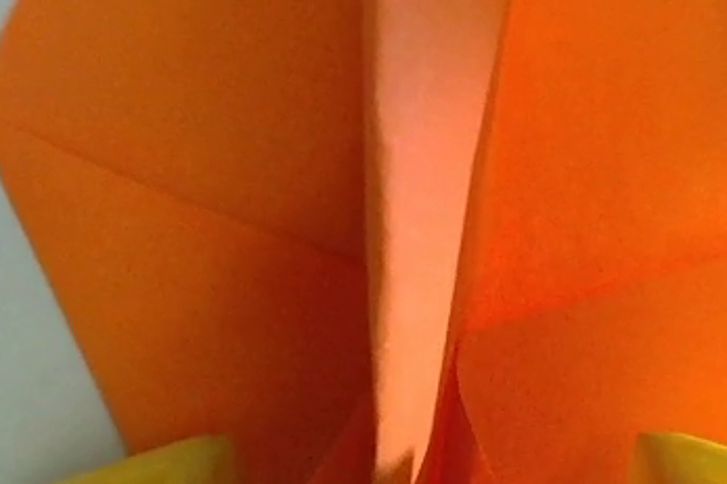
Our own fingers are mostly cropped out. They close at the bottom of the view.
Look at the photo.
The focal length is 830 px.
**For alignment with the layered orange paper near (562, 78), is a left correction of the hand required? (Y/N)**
N

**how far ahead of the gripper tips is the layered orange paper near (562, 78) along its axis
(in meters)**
0.039 m

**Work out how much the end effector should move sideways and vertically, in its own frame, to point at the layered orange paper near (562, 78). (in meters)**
0.017 m to the right and 0.034 m up

